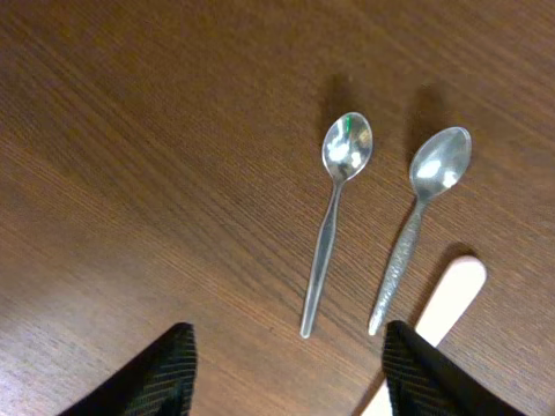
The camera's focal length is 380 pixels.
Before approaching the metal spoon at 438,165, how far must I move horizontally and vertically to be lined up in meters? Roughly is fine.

Right 0.08 meters; up 0.00 meters

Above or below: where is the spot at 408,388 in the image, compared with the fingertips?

Below

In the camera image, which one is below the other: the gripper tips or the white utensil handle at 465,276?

The gripper tips

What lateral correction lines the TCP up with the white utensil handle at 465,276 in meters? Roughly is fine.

Right 0.10 meters

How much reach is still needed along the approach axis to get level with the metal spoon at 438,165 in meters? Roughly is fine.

0.13 meters

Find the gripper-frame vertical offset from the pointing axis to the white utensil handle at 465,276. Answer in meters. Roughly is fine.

Down 0.06 meters

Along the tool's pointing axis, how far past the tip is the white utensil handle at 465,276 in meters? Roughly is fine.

0.11 meters

